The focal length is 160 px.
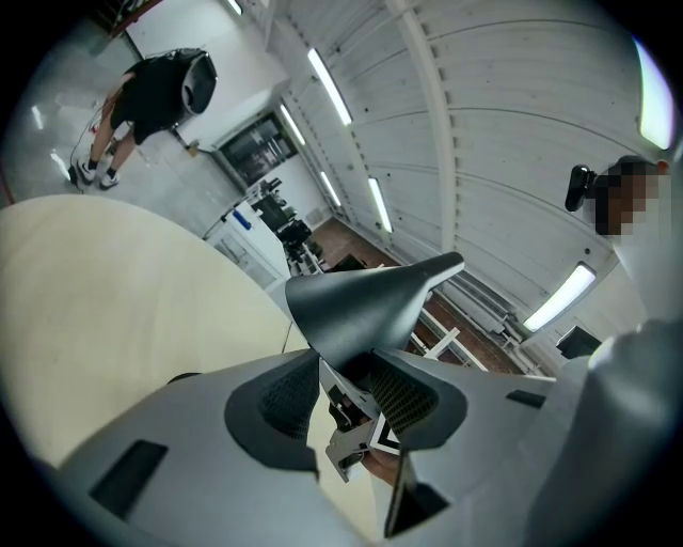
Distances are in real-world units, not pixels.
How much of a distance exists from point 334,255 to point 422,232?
2804 mm

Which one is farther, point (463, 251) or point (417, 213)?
point (417, 213)

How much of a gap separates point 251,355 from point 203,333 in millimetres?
139

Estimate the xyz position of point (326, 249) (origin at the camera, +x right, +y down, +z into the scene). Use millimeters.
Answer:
(-524, -808, 5401)

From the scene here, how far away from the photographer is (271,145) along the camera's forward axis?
4192 millimetres

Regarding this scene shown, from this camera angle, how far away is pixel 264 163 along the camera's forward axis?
14.587ft

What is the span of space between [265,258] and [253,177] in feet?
17.61

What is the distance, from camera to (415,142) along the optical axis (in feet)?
5.41

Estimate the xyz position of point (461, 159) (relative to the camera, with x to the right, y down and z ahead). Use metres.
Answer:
(1.324, -1.254, 1.309)

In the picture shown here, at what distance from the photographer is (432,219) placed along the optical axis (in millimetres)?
2438

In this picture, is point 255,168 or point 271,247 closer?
point 271,247

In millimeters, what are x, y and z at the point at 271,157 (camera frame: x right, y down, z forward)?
(-2309, -3831, 4409)

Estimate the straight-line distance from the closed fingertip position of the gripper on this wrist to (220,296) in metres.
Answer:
0.47

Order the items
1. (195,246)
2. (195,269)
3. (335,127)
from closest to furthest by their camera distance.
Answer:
(195,269), (195,246), (335,127)

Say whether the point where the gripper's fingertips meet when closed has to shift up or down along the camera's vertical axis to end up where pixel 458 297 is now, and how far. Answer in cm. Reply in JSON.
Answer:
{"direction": "down", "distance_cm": 40.3}

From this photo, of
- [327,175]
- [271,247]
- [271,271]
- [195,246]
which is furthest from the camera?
[327,175]

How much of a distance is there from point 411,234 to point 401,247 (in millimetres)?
820

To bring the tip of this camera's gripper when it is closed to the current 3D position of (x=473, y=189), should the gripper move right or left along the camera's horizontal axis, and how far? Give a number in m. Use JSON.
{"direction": "right", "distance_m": 1.523}

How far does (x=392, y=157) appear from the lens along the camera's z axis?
7.263 feet

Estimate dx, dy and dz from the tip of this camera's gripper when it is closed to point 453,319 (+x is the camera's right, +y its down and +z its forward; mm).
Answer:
(2195, 872, 2634)

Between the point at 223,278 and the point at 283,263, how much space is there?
0.80 metres

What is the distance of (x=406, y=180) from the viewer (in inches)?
92.10

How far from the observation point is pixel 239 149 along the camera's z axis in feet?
12.74

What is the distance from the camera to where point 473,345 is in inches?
90.37

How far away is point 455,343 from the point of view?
6.738 ft

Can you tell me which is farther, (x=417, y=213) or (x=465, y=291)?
(x=417, y=213)

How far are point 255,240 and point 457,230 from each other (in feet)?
8.54
